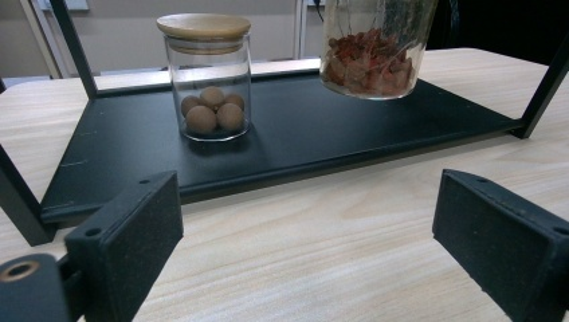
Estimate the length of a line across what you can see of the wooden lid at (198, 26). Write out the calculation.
Actual span: about 6.2 cm
Opposite edges: (159, 26), (250, 26)
Span in pixels = 250 - 159 = 91 px
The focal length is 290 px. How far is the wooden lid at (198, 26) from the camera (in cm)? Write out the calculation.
Distance from the camera = focal length * actual span / span in pixels = 290 * 6.2 / 91 = 19.8 cm
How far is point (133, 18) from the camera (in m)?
1.361
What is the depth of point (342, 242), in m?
0.166
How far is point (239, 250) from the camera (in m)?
0.160
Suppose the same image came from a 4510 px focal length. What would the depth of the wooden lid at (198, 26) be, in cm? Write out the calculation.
Distance from the camera = focal length * actual span / span in pixels = 4510 * 6.2 / 91 = 307.3 cm
